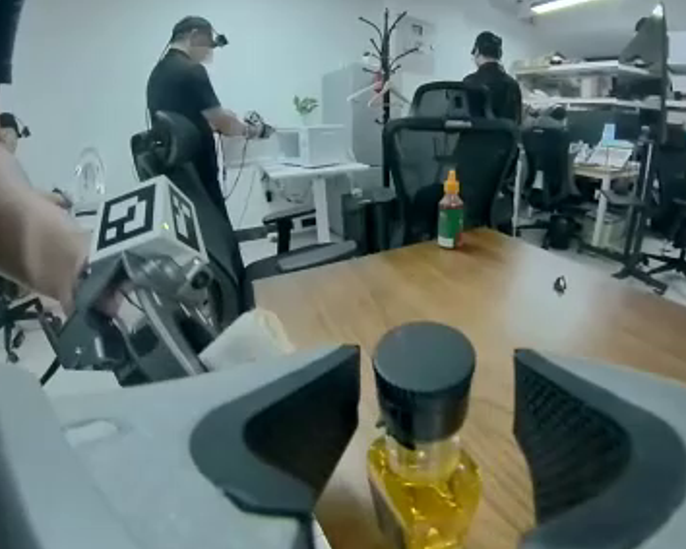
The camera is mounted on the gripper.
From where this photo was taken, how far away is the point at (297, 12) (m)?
The point at (297, 12) is at a depth of 2.130 m.
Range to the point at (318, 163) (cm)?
Looking through the camera, the point at (318, 163) is about 178.5 cm away.
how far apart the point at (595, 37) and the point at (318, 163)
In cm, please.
The point at (595, 37) and the point at (318, 163) sit about 404.0 cm from each other.
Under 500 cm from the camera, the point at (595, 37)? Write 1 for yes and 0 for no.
1
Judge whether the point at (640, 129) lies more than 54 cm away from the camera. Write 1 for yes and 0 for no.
1
